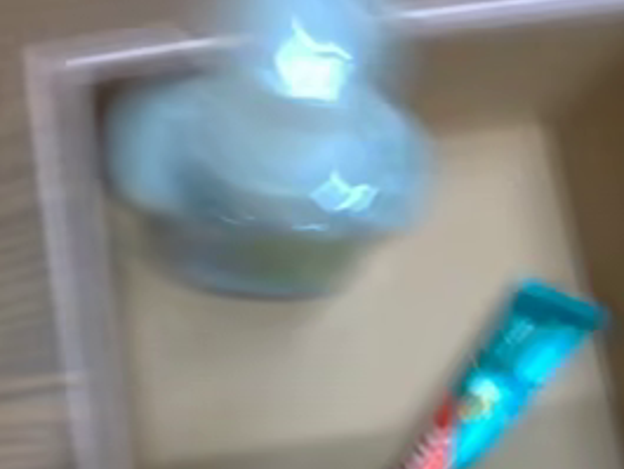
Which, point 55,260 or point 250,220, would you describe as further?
point 55,260

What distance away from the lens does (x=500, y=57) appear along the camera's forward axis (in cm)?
24.9

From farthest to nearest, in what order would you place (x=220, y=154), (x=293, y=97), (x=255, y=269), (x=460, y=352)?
(x=460, y=352) → (x=255, y=269) → (x=220, y=154) → (x=293, y=97)

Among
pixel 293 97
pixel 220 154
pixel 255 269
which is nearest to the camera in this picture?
pixel 293 97

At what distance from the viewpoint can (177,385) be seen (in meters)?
0.283

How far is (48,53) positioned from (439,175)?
0.546 ft

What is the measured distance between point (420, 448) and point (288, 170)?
6.11 inches

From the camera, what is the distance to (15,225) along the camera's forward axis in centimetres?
29.1

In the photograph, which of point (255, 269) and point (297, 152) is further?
point (255, 269)

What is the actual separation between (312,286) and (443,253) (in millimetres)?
60

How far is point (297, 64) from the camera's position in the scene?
139 millimetres

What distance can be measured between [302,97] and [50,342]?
0.180m

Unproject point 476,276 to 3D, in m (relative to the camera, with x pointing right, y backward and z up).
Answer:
(0.063, -0.309, -0.017)

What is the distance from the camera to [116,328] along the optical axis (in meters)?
0.284

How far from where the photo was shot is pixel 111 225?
0.296 metres

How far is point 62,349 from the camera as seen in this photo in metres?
0.281

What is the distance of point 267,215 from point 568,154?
174 millimetres

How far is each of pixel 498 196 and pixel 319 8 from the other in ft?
0.628

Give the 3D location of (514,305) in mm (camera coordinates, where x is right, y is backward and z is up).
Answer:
(77, -307, -28)

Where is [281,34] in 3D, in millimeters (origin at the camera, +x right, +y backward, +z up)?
(-6, -140, 35)

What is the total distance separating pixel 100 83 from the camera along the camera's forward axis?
0.682ft

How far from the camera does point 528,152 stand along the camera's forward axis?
32.5 centimetres
